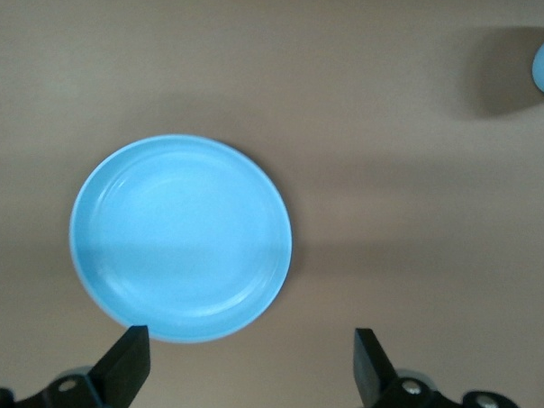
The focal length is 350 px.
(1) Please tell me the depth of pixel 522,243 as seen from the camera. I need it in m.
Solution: 0.346 m
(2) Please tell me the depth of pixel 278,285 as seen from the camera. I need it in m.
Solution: 0.331 m
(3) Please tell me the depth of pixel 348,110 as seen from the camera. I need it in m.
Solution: 0.317 m
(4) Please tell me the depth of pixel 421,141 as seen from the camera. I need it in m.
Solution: 0.323 m
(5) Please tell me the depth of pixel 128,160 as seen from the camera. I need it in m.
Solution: 0.310 m
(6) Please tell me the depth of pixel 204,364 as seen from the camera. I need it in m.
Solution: 0.370 m
